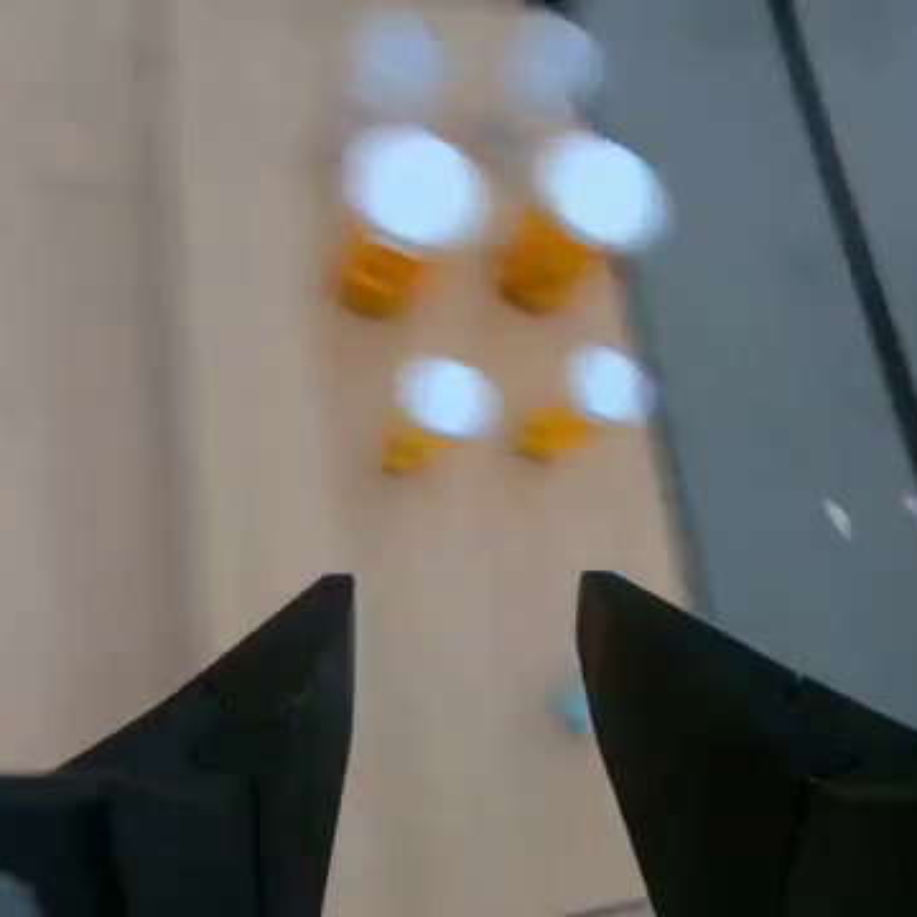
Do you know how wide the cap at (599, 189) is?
50 millimetres
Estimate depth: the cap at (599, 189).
298 millimetres
